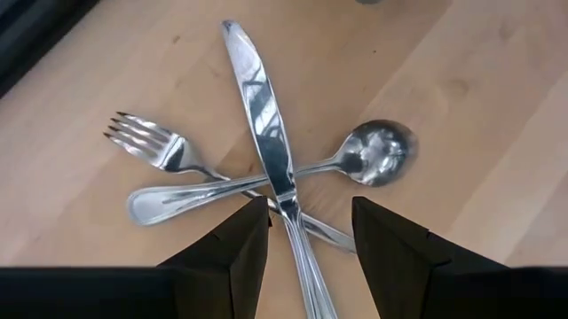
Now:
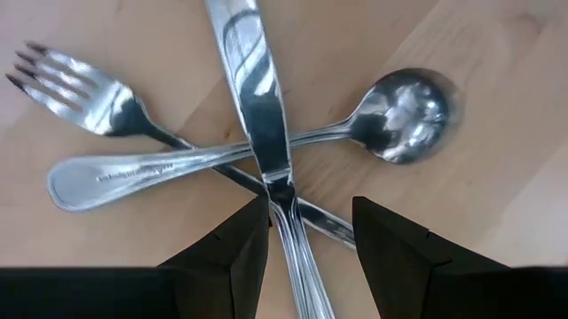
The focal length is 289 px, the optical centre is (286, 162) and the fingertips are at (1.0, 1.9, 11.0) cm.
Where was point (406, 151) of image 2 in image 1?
[377, 177]
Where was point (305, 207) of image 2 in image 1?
[307, 219]
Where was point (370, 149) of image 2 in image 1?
[352, 176]
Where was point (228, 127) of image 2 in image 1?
[251, 163]
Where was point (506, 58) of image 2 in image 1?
[445, 110]
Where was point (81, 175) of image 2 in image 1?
[150, 199]
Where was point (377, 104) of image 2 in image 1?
[355, 144]
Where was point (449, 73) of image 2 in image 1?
[405, 122]
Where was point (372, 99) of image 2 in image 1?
[351, 141]
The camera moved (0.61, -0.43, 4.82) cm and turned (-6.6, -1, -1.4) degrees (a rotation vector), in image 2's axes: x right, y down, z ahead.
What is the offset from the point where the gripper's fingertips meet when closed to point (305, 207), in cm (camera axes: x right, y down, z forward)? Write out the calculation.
In image 1: (307, 219)
Lens distortion: small
Without the rotation = (307, 219) rotated by (6.6, 1, 1.4) degrees = (311, 186)
Parallax in y = 186 - 207 = -21 px
Pixels from centre = 186 - 162 = 24 px
Depth = (focal length * move down - pixels from centre * move ahead) / parallax = (289 * (-0.43) - 24 * 4.82) / (-21) = (-124.27 - 115.68) / (-21) = -239.95 / (-21) = 11.4 cm
Right of the camera = (x - centre x) * depth / focal length = (305 - 286) * 11.4 / 289 = 0.7 cm
Down from the camera = (y - centre y) * depth / focal length = (207 - 162) * 11.4 / 289 = 1.8 cm
Offset = (right, down, depth) - fingertips = (0.7, 1.8, 11.4) - (1.0, 1.9, 11.0) = (-0.3, -0.1, 0.4) cm
Between the fingers? yes
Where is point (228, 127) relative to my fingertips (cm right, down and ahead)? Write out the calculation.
In image 1: (251, 163)
Lens distortion: small
Without the rotation = (251, 163) rotated by (6.6, 1, 1.4) degrees = (256, 129)
Parallax in x = 256 - 228 = 28 px
Pixels from centre = 256 - 286 = -30 px
Depth = (focal length * move right - pixels from centre * move ahead) / parallax = (289 * 0.61 - (-30) * 4.82) / 28 = (176.29 - (-144.6)) / 28 = 320.89 / 28 = 11.5 cm
Right of the camera = (x - centre x) * depth / focal length = (228 - 286) * 11.5 / 289 = -2.3 cm
Down from the camera = (y - centre y) * depth / focal length = (127 - 162) * 11.5 / 289 = -1.4 cm
Offset = (right, down, depth) - fingertips = (-2.3, -1.4, 11.5) - (1.0, 1.9, 11.0) = (-3.3, -3.3, 0.5) cm
Between the fingers? no
